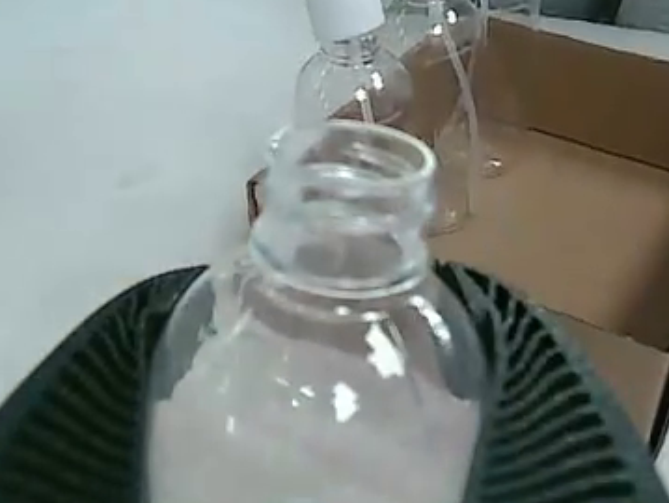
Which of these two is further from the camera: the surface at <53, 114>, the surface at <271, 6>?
From the camera's viewpoint, the farther of the surface at <53, 114> and the surface at <271, 6> is the surface at <271, 6>.
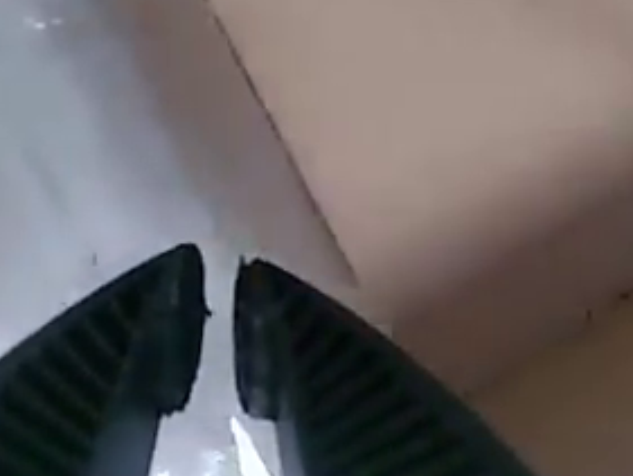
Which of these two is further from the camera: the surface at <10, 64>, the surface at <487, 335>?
From the camera's viewpoint, the farther of the surface at <10, 64> and the surface at <487, 335> is the surface at <487, 335>.
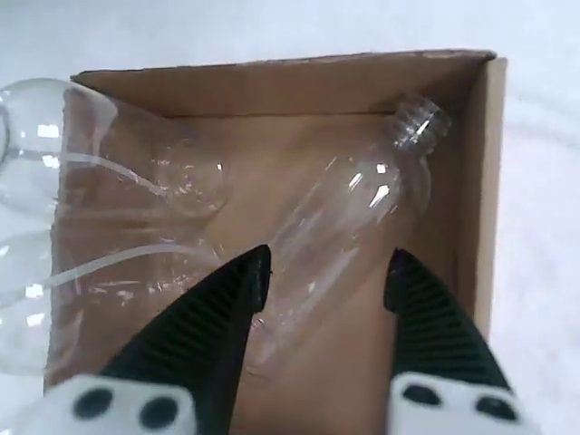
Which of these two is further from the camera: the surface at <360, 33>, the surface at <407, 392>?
From the camera's viewpoint, the farther of the surface at <360, 33> and the surface at <407, 392> is the surface at <360, 33>.
